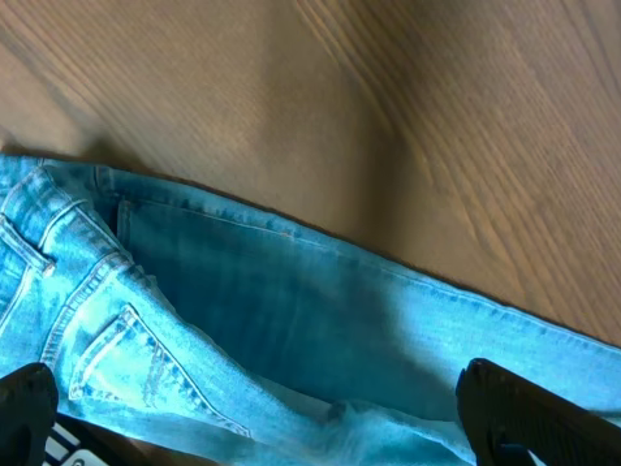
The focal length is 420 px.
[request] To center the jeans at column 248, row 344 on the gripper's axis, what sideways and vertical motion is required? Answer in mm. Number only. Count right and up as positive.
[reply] -9, -192
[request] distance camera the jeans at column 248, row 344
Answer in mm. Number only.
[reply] 392
